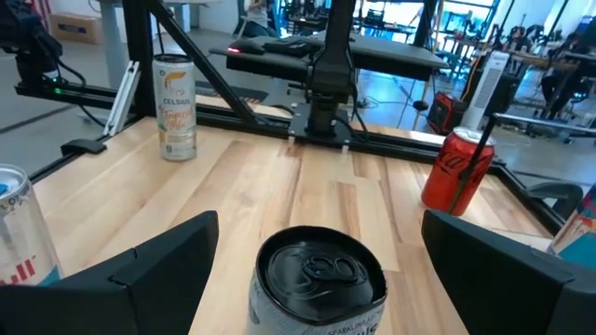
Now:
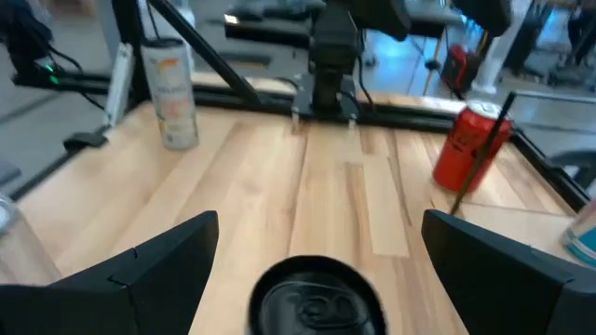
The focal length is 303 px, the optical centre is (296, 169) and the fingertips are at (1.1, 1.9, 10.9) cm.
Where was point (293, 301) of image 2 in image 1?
[298, 259]
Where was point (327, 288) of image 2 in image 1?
[329, 253]
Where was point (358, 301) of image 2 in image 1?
[357, 265]
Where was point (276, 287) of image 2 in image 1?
[281, 249]
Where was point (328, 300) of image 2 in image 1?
[330, 260]
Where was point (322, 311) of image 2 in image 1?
[325, 268]
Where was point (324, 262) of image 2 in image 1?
[325, 233]
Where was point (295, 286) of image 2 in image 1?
[299, 249]
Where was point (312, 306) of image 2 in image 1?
[316, 264]
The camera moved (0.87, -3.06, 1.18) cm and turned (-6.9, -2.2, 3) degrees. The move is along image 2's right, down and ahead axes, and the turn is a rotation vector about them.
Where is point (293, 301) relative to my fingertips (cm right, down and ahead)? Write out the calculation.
Match in image 1: (298, 259)
Lens distortion: small
Corrected for the turn = (298, 259) rotated by (6.9, 2.2, -3) degrees = (313, 220)
Parallax in y = 220 − 301 = -81 px
Pixels from centre = 220 − 169 = 51 px
Depth = (focal length × move down − pixels from centre × move ahead) / parallax = (303 × (-3.06) − 51 × 1.18) / (-81) = (-927.18 − 60.18) / (-81) = -987.36 / (-81) = 12.2 cm
Right of the camera = (x − centre x) × depth / focal length = (293 − 296) × 12.2 / 303 = -0.1 cm
Down from the camera = (y − centre y) × depth / focal length = (301 − 169) × 12.2 / 303 = 5.3 cm
Offset = (right, down, depth) − fingertips = (-0.1, 5.3, 12.2) − (1.1, 1.9, 10.9) = (-1.2, 3.4, 1.3) cm
Between the fingers? no
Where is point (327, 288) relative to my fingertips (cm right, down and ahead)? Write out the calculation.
Match in image 1: (329, 253)
Lens distortion: small
Corrected for the turn = (329, 253) rotated by (6.9, 2.2, -3) degrees = (343, 213)
Parallax in y = 213 − 288 = -75 px
Pixels from centre = 213 − 169 = 44 px
Depth = (focal length × move down − pixels from centre × move ahead) / parallax = (303 × (-3.06) − 44 × 1.18) / (-75) = (-927.18 − 51.92) / (-75) = -979.1 / (-75) = 13.1 cm
Right of the camera = (x − centre x) × depth / focal length = (327 − 296) × 13.1 / 303 = 1.3 cm
Down from the camera = (y − centre y) × depth / focal length = (288 − 169) × 13.1 / 303 = 5.1 cm
Offset = (right, down, depth) − fingertips = (1.3, 5.1, 13.1) − (1.1, 1.9, 10.9) = (0.2, 3.2, 2.2) cm
Between the fingers? no
